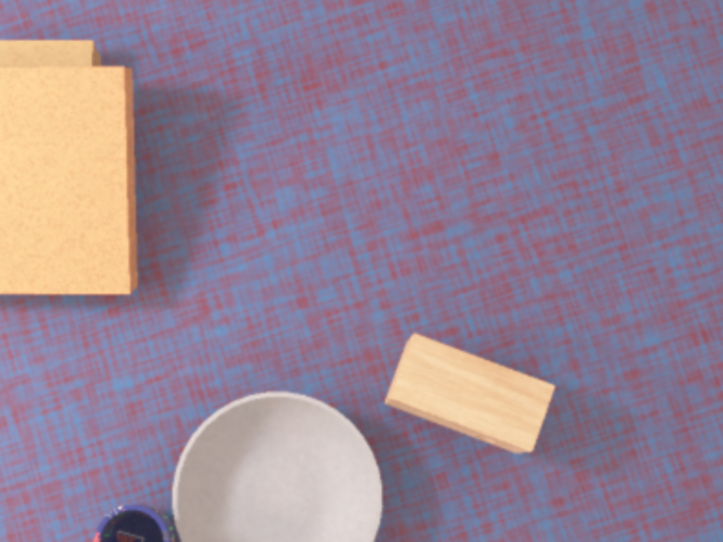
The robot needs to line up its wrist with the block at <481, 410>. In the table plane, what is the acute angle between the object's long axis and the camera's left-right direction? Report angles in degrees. 20
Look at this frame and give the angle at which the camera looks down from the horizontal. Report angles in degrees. 80
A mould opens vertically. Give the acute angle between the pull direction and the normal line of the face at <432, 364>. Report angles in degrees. 0
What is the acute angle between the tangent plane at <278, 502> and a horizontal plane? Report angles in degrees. 0
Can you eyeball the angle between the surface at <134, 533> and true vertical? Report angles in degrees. 90
